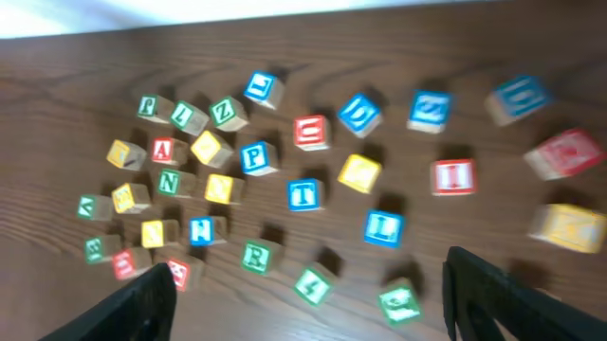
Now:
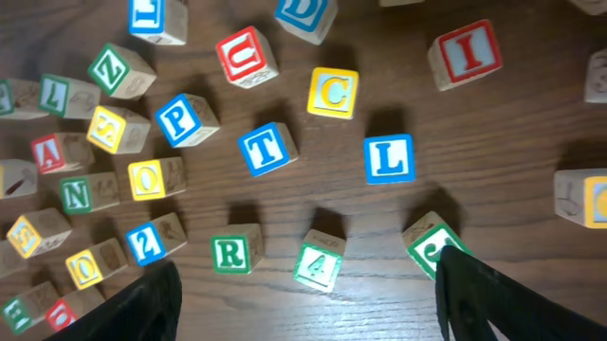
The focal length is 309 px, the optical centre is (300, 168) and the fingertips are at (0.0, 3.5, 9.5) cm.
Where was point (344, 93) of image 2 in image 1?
[366, 176]
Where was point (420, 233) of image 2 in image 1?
[391, 289]
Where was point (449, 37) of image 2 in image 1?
[443, 163]
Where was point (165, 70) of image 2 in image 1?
[255, 120]
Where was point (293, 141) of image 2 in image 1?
[325, 196]
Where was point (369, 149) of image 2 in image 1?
[371, 217]
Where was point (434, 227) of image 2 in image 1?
[402, 287]
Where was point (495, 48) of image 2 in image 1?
[474, 179]
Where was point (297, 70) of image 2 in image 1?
[343, 149]
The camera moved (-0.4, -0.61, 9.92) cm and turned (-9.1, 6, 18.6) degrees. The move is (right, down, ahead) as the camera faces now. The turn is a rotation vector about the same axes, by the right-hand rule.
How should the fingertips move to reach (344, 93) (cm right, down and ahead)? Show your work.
Match in image 1: (366, 176)
Lens distortion: small
Corrected for the turn = (366, 176) rotated by (9.1, -6, -18.6) degrees = (325, 111)
Parallax in x = 325 - 344 = -19 px
Pixels from centre = 325 - 300 = 25 px
Depth = (focal length × move right - pixels from centre × move ahead) / parallax = (309 × (-0.4) - 25 × 9.92) / (-19) = (-123.6 - 248) / (-19) = -371.6 / (-19) = 19.6 cm
Right of the camera = (x - centre x) × depth / focal length = (344 - 300) × 19.6 / 309 = 2.8 cm
Down from the camera = (y - centre y) × depth / focal length = (93 - 168) × 19.6 / 309 = -4.8 cm
From the fingertips = (right, down, depth) - fingertips = (2.8, -4.8, 19.6) - (0.0, 3.5, 9.5) = (2.8, -8.3, 10.1) cm
Between the fingers? no
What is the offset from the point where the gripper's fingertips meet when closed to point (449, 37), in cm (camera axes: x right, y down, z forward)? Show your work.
Match in image 1: (443, 163)
Lens distortion: small
Corrected for the turn = (443, 163) rotated by (9.1, -6, -18.6) degrees = (392, 75)
Parallax in x = 392 - 449 = -57 px
Pixels from centre = 392 - 300 = 92 px
Depth = (focal length × move right - pixels from centre × move ahead) / parallax = (309 × (-0.4) - 92 × 9.92) / (-57) = (-123.6 - 912.64) / (-57) = -1036.24 / (-57) = 18.2 cm
Right of the camera = (x - centre x) × depth / focal length = (449 - 300) × 18.2 / 309 = 8.8 cm
Down from the camera = (y - centre y) × depth / focal length = (37 - 168) × 18.2 / 309 = -7.7 cm
From the fingertips = (right, down, depth) - fingertips = (8.8, -7.7, 18.2) - (0.0, 3.5, 9.5) = (8.8, -11.2, 8.7) cm
Between the fingers? no
